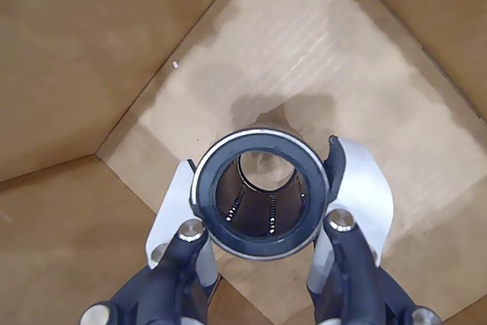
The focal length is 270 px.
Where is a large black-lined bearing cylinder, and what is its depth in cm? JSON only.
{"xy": [254, 219], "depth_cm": 11.5}
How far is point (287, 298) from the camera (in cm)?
21.8
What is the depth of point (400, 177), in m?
0.181
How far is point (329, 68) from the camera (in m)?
0.171
